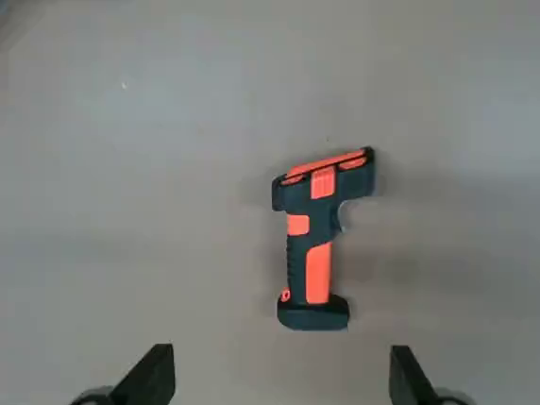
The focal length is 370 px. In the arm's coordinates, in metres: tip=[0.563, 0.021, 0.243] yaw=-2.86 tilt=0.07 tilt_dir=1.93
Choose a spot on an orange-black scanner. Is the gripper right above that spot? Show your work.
Orange-black scanner: pixel (316, 236)
Going straight down, the gripper lands at: (297, 242)
Offset right in the image ≈ 0.019 m
Offset up in the image ≈ 0.007 m
Image right, in the arm's axes = (cos(yaw), sin(yaw)) = (cos(-2.86), sin(-2.86)) = (-0.961, -0.278)
Image up, in the arm's axes = (-sin(yaw), cos(yaw)) = (0.278, -0.961)
Move = offset right × image right + offset up × image up = 0.019 × (-0.961, -0.278) + 0.007 × (0.278, -0.961) = (-0.016, -0.012) m
New position = tip + move = (0.563, 0.021) + (-0.016, -0.012) = (0.547, 0.009) m
Length of the move = √((-0.016)² + (-0.012)²) = 0.02000 m
Lined up (within 0.02 m)? 0.02000 ≥ 0.02, so no
